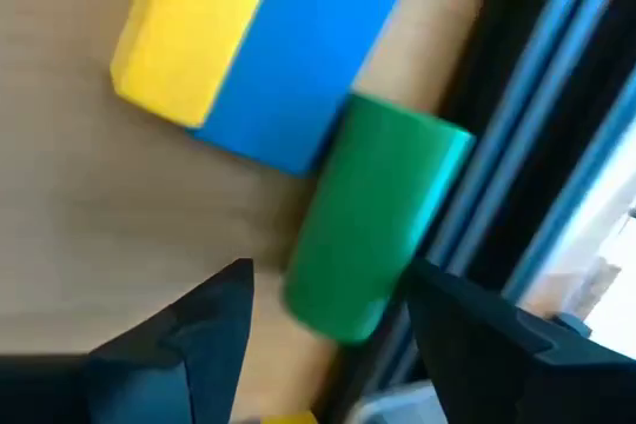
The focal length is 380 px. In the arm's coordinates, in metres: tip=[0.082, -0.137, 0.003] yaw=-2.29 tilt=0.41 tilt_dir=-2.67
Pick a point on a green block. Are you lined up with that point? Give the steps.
Green block: at (375, 216)
Where the gripper would land: (332, 274)
Offset right in the image ≈ 0.006 m
Offset up in the image ≈ 0.024 m
Image right, in the arm's axes = (cos(yaw), sin(yaw)) = (cos(-2.29), sin(-2.29)) = (-0.659, -0.752)
Image up, in the arm's axes = (-sin(yaw), cos(yaw)) = (0.752, -0.659)
Move = offset right × image right + offset up × image up = 0.006 × (-0.659, -0.752) + 0.024 × (0.752, -0.659) = (0.014, -0.020) m
Target = tip + move = (0.082, -0.137) + (0.014, -0.020) = (0.096, -0.157) m
Distance to move = √(0.014² + (-0.020)²) = 0.024 m
Lined up (within 0.02 m)? 0.024 ≥ 0.02, so no
